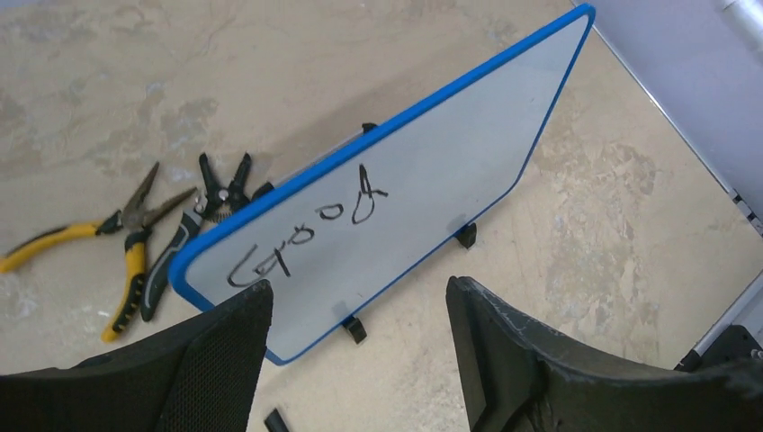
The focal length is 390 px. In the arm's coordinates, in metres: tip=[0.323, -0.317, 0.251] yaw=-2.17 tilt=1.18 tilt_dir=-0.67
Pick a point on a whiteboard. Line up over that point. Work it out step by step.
Whiteboard: pixel (335, 234)
Going straight down, the gripper lands at: (335, 320)
Offset right in the image ≈ -0.009 m
Offset up in the image ≈ 0.040 m
Image right, in the arm's axes = (cos(yaw), sin(yaw)) = (cos(-2.17), sin(-2.17)) = (-0.564, -0.826)
Image up, in the arm's axes = (-sin(yaw), cos(yaw)) = (0.826, -0.564)
Move = offset right × image right + offset up × image up = -0.009 × (-0.564, -0.826) + 0.040 × (0.826, -0.564) = (0.038, -0.015) m
Target = tip + move = (0.323, -0.317) + (0.038, -0.015) = (0.361, -0.332) m
Distance to move = √(0.038² + (-0.015)²) = 0.041 m
Lined up to begin with (within 0.02 m)? 0.041 ≥ 0.02, so no
